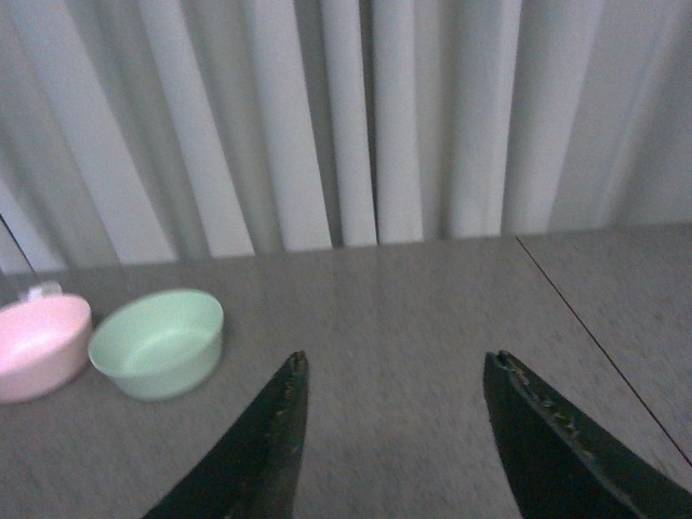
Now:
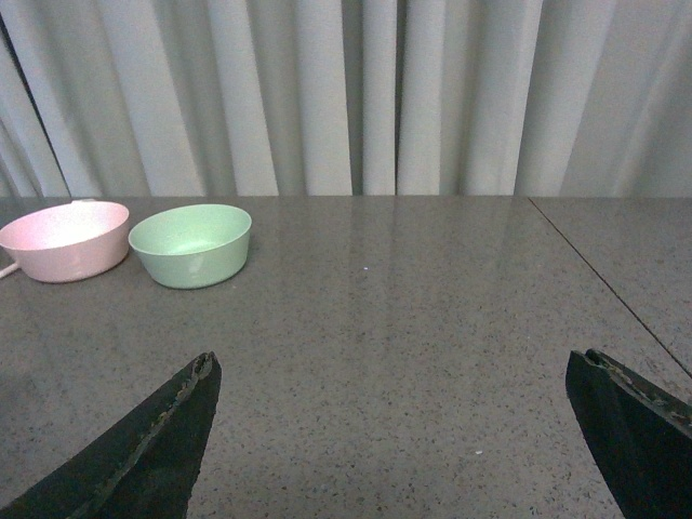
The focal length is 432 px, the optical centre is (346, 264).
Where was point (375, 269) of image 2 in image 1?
[360, 354]
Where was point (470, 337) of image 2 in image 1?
[466, 446]
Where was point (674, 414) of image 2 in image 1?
on the gripper
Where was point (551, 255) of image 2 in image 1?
[545, 317]
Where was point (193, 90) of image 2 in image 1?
[151, 151]
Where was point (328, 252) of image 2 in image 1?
[309, 332]
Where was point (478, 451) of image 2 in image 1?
out of view
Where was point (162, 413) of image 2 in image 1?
on the gripper
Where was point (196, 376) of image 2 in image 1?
on the gripper
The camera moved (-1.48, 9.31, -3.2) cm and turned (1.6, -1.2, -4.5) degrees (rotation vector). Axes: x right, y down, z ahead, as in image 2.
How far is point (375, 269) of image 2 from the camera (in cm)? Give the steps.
Same point in image 1: (360, 354)
Lens distortion: small
Without the rotation = (360, 354) rotated by (-1.6, 1.2, 4.5) degrees = (362, 368)
Disparity in y = 368 − 269 = 99 px
Pixels from centre = 368 − 264 = 104 px
Depth = (focal length × move down − pixels from centre × move ahead) ÷ disparity = (432 × 9.31 − 104 × (-3.2)) ÷ 99 = (4021.92 − (-332.8)) ÷ 99 = 4354.72 ÷ 99 = 44.0 cm
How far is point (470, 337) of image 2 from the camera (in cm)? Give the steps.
Same point in image 1: (466, 446)
Lens distortion: small
Without the rotation = (466, 446) rotated by (-1.6, 1.2, 4.5) degrees = (462, 471)
Disparity in y = 471 − 337 = 134 px
Pixels from centre = 471 − 264 = 207 px
Depth = (focal length × move down − pixels from centre × move ahead) ÷ disparity = (432 × 9.31 − 207 × (-3.2)) ÷ 134 = (4021.92 − (-662.4)) ÷ 134 = 4684.32 ÷ 134 = 35.0 cm
